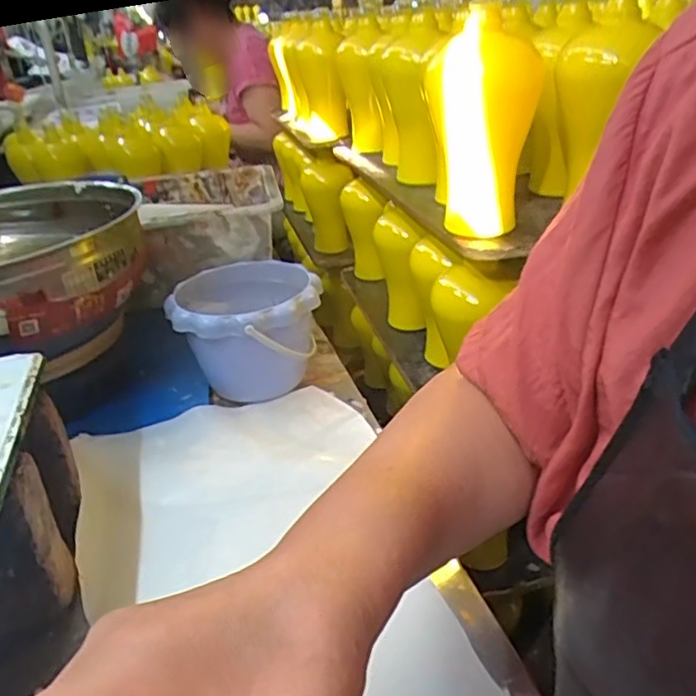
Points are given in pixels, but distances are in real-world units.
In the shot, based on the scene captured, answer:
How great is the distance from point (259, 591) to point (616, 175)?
0.675 feet

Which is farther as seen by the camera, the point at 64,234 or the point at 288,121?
the point at 288,121

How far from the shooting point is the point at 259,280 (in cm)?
72.1

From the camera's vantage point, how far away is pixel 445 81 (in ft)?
1.79

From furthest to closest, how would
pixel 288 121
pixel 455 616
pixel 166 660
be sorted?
pixel 288 121 > pixel 455 616 > pixel 166 660

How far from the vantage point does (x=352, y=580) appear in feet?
0.71

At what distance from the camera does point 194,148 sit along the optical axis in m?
1.63

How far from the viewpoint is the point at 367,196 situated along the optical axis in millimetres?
1100

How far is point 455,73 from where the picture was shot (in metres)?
0.55

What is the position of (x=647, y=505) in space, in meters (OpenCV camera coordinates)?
(0.110, 0.058, 0.233)

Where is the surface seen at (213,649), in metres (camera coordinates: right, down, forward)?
(-0.039, 0.087, 0.182)

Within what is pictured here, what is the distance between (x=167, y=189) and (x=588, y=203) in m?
1.01

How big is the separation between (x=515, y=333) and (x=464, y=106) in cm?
32.3

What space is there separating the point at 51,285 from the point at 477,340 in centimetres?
37.3

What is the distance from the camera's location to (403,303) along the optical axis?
3.083ft

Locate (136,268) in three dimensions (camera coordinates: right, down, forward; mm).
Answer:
(-213, -80, 637)

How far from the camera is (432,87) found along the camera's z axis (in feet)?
1.84

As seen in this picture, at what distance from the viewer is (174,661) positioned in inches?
6.91

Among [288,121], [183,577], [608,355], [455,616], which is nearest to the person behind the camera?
[608,355]

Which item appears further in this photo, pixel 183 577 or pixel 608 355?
pixel 183 577

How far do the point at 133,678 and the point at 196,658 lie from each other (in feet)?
0.06

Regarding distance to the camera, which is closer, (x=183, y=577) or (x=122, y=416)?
(x=183, y=577)

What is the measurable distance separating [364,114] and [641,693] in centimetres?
93.1
